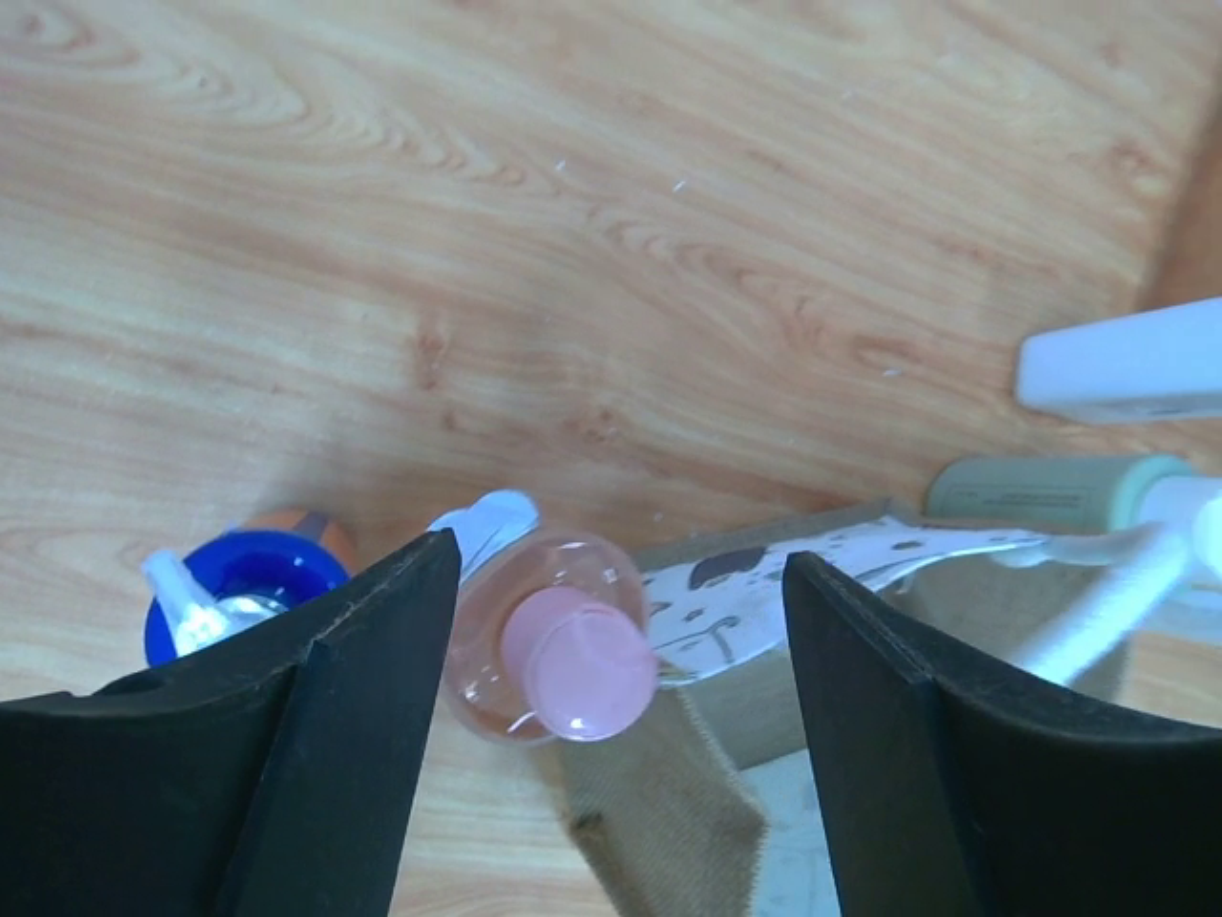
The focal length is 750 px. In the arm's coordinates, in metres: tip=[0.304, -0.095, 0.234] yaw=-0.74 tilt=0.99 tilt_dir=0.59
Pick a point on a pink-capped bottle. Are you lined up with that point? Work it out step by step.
Pink-capped bottle: pixel (571, 661)
Going straight down, the gripper lands at: (554, 547)
Offset right in the picture ≈ -0.004 m
Offset up in the picture ≈ -0.024 m
Picture right, in the arm's axes = (cos(yaw), sin(yaw)) = (cos(-0.74), sin(-0.74)) = (0.738, -0.674)
Picture up, in the arm's axes = (-sin(yaw), cos(yaw)) = (0.674, 0.738)
Move = offset right · picture right + offset up · picture up = -0.004 · (0.738, -0.674) + (-0.024) · (0.674, 0.738) = (-0.019, -0.015) m
Target = tip + move = (0.304, -0.095) + (-0.019, -0.015) = (0.285, -0.110) m
Length of the move = √((-0.019)² + (-0.015)²) = 0.024 m
Lined up (within 0.02 m)? 0.024 ≥ 0.02, so no
